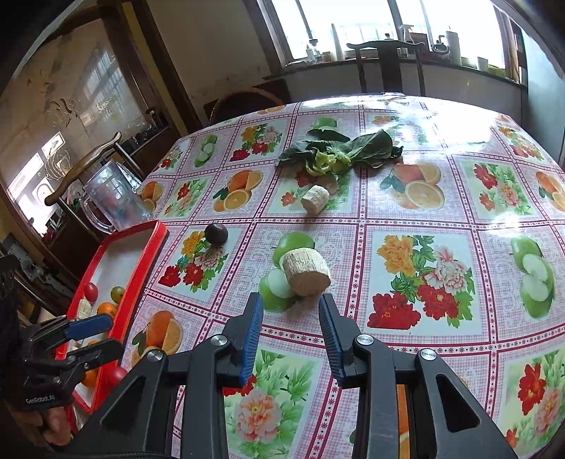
Which sits closer to the camera, the dark round fruit at x=214, y=233 or the pale cylindrical chunk at x=307, y=270, in this frame?
pale cylindrical chunk
Does the width of the pale cylindrical chunk at x=307, y=270 exceed 2.3 in?
nope
From the pale cylindrical chunk at x=307, y=270, how far is the tray at x=124, y=260 (inches)? Roughly is fine.
13
